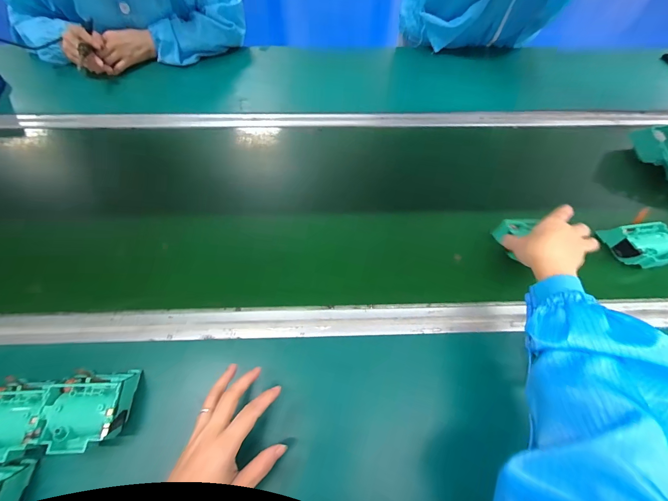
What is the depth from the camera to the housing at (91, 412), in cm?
34.8
